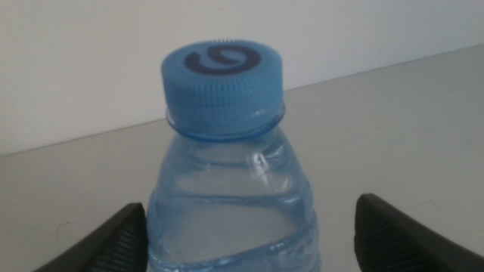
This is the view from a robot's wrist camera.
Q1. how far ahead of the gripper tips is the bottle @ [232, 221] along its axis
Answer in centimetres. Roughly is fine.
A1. 11 cm more.

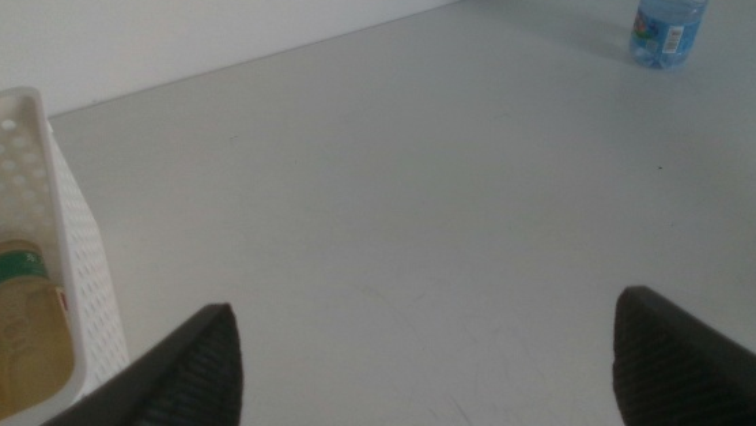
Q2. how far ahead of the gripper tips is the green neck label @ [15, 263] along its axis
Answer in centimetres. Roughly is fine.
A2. 28 cm more.

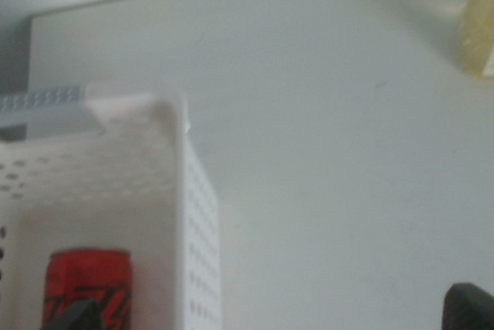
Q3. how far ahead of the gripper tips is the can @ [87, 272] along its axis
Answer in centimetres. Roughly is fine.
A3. 20 cm more.

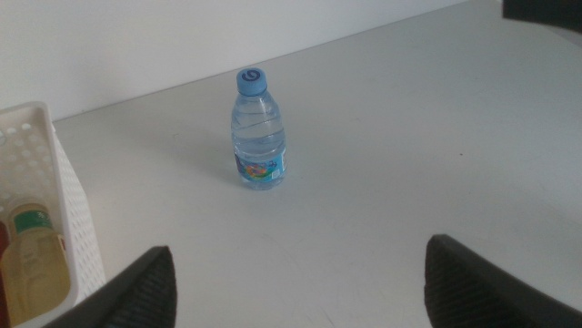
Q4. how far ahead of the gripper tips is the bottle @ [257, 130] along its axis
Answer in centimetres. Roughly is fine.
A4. 34 cm more.

